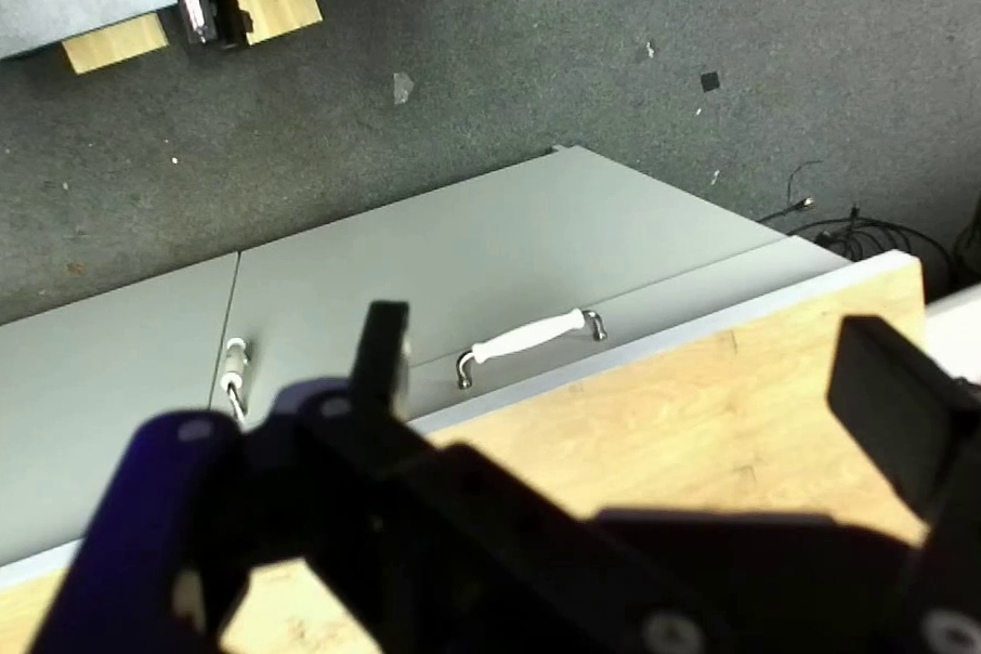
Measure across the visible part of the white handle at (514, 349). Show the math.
True size ≈ 14.5 cm
Endpoints: (455, 371), (601, 318)
Size in the image = √((601 - 455)² + (371 - 318)²) = 155 px
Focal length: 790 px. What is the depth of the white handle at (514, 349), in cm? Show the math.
Distance from the camera = focal length · true size / size in the image = 790 · 14.5 / 155 = 73.9 cm
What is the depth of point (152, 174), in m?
1.377
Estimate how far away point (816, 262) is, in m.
0.748
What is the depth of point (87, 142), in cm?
134.2
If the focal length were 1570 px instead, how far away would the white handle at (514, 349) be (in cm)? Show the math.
Distance from the camera = focal length · true size / size in the image = 1570 · 14.5 / 155 = 146.9 cm
